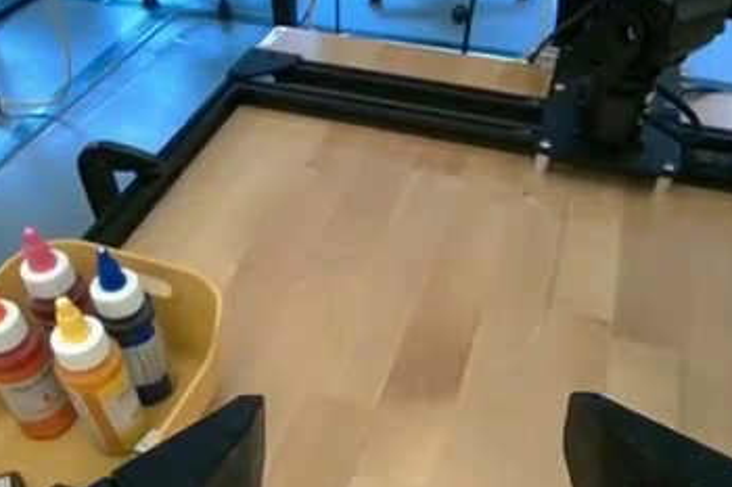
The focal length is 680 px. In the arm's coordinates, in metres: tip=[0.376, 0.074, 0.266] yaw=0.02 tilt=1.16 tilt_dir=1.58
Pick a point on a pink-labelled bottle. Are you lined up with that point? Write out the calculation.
Pink-labelled bottle: pixel (51, 279)
Spot straight below the gripper: below the picture
Error right in the picture ~ -0.186 m
Error up in the picture ~ 0.223 m
Picture right, in the arm's axes = (cos(yaw), sin(yaw)) = (cos(0.02), sin(0.02)) = (1.000, 0.020)
Picture up, in the arm's axes = (-sin(yaw), cos(yaw)) = (-0.020, 1.000)
Move = error right * picture right + error up * picture up = -0.186 * (1.000, 0.020) + 0.223 * (-0.020, 1.000) = (-0.190, 0.219) m
Target = tip + move = (0.376, 0.074) + (-0.190, 0.219) = (0.186, 0.293) m
Length of the move = sqrt((-0.190)**2 + 0.219**2) = 0.290 m
Lined up (within 0.02 m)? 0.290 >= 0.02, so no
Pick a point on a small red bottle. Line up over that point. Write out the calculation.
Small red bottle: pixel (13, 356)
Spot straight below the gripper: below the picture
Error right in the picture ~ -0.197 m
Error up in the picture ~ 0.181 m
Picture right, in the arm's axes = (cos(yaw), sin(yaw)) = (cos(0.02), sin(0.02)) = (1.000, 0.020)
Picture up, in the arm's axes = (-sin(yaw), cos(yaw)) = (-0.020, 1.000)
Move = error right * picture right + error up * picture up = -0.197 * (1.000, 0.020) + 0.181 * (-0.020, 1.000) = (-0.201, 0.177) m
Target = tip + move = (0.376, 0.074) + (-0.201, 0.177) = (0.175, 0.251) m
Length of the move = sqrt((-0.201)**2 + 0.177**2) = 0.268 m
Lined up before the move (within 0.02 m)? 0.268 >= 0.02, so no
